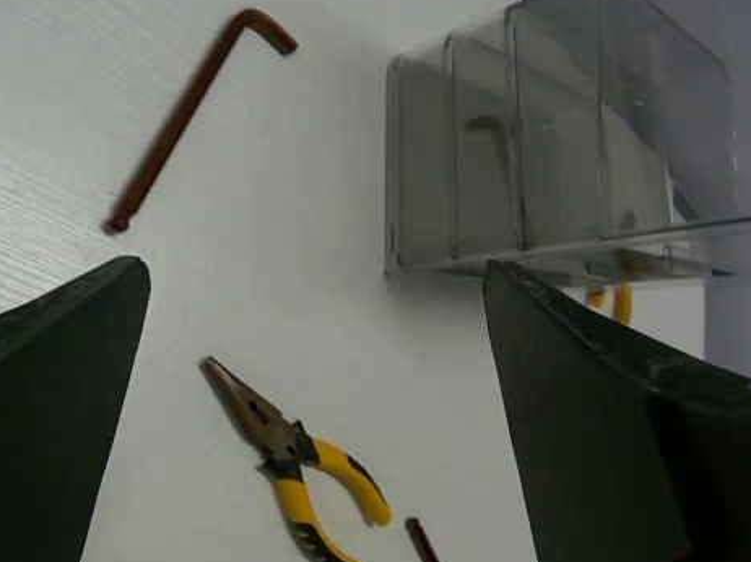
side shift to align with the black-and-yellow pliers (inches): left: 1
